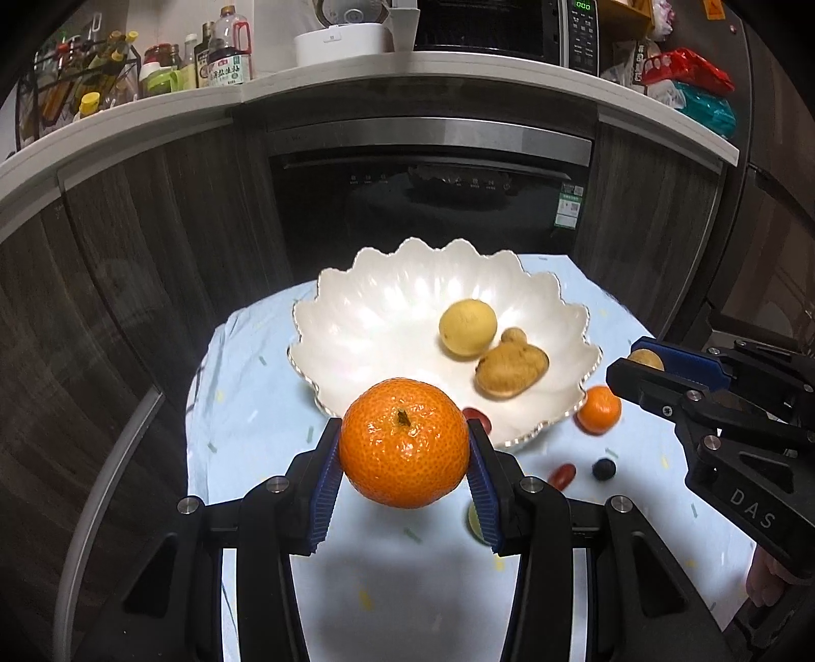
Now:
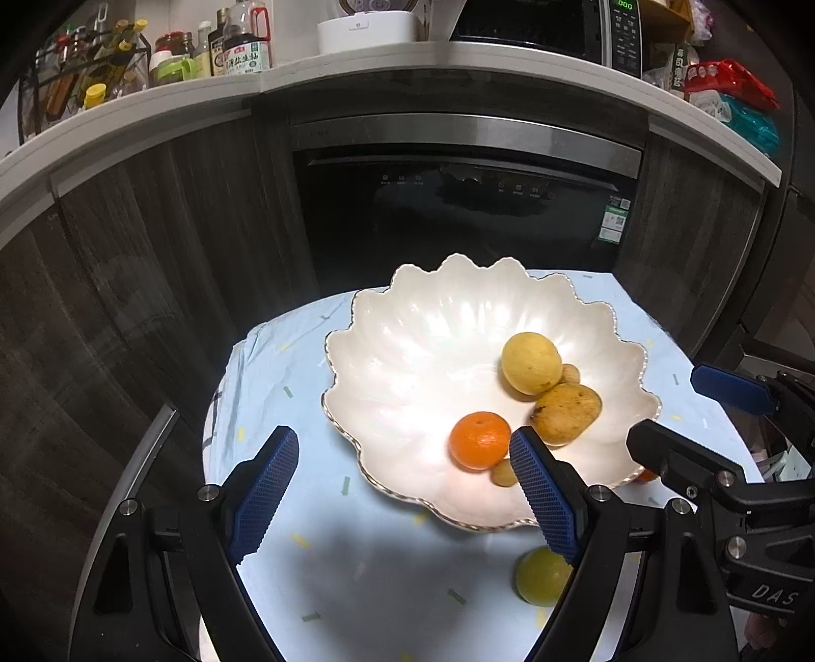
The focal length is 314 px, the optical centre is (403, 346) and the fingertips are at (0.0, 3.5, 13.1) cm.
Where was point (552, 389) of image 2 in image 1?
[497, 347]
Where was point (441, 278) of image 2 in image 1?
[398, 258]
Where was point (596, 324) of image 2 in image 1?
[542, 292]
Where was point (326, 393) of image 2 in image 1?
[292, 347]
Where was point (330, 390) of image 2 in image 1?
[296, 345]
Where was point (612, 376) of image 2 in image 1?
[558, 335]
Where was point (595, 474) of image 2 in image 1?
[541, 417]
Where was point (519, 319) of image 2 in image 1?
[471, 292]
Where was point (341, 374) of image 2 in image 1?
[306, 335]
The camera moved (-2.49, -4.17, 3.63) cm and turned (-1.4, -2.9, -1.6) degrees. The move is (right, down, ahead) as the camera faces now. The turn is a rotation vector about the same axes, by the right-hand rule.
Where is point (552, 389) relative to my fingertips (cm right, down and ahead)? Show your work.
Match in image 1: (497, 347)
Lens distortion: too large to triangulate
Estimated depth ≈ 24.4 cm
Right of the camera ≈ 12.8 cm
Down from the camera ≈ 3.7 cm
From the fingertips = (right, down, depth) - fingertips = (12.8, 3.7, 24.4) - (0.0, 3.5, 13.1) = (12.8, 0.2, 11.3) cm
Between the fingers? no
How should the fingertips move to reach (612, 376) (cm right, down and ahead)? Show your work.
Match in image 1: (558, 335)
Lens distortion: too large to triangulate
Estimated depth ≈ 25.1 cm
Right of the camera ≈ 20.0 cm
Down from the camera ≈ 2.9 cm
From the fingertips = (right, down, depth) - fingertips = (20.0, 2.9, 25.1) - (0.0, 3.5, 13.1) = (20.0, -0.6, 12.0) cm
Between the fingers? no
